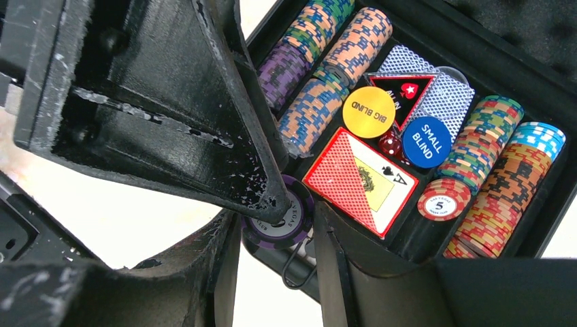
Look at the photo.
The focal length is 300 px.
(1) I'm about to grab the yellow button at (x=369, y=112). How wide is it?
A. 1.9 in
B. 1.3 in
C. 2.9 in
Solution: A.
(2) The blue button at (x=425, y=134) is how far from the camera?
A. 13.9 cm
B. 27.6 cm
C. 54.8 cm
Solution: B.
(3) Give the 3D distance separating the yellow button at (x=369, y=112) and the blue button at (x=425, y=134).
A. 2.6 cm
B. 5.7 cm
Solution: B.
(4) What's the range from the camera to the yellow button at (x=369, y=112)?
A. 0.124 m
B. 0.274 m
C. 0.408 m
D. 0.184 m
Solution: B.
